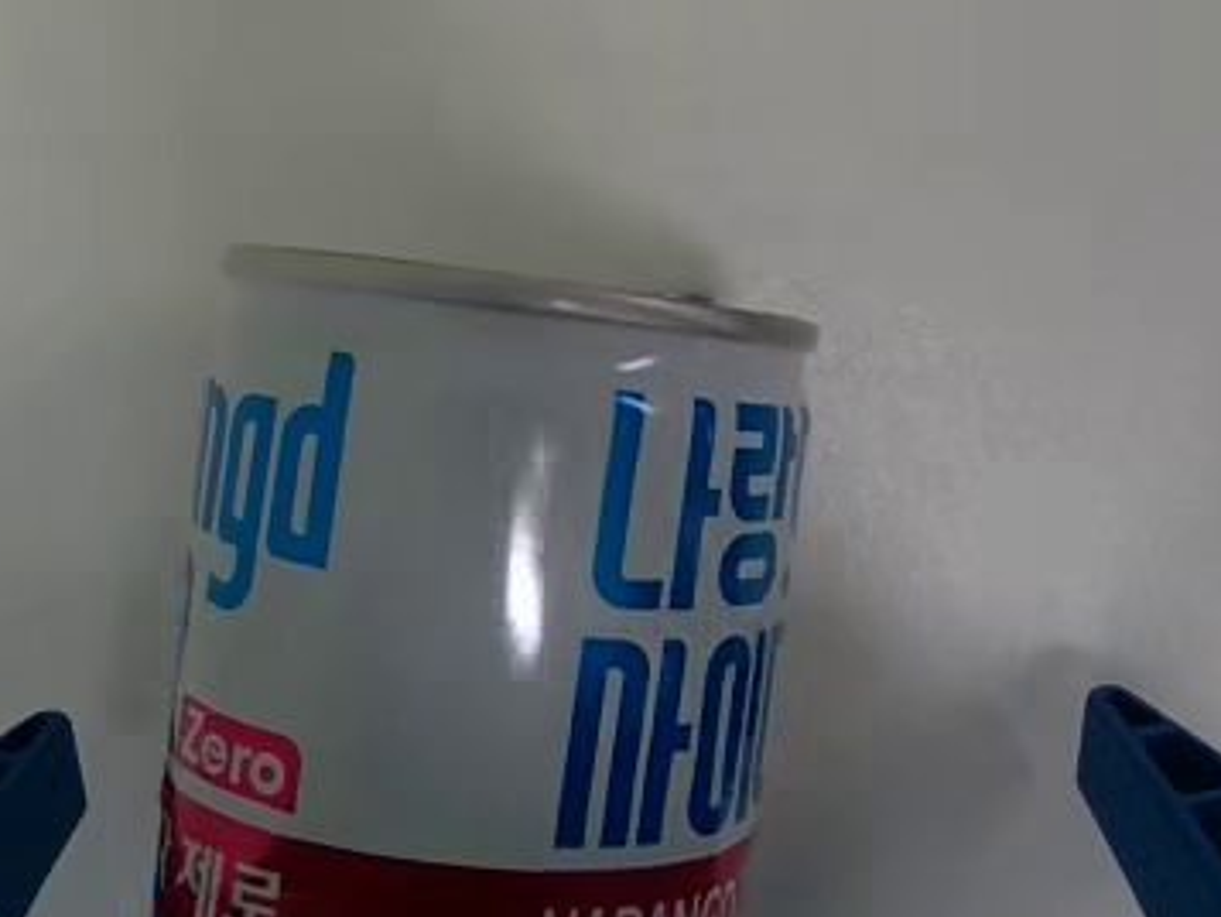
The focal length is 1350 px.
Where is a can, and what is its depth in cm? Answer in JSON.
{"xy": [470, 713], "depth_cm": 9.6}
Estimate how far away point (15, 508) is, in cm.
13.9
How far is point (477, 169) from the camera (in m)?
0.137
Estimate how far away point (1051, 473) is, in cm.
13.6
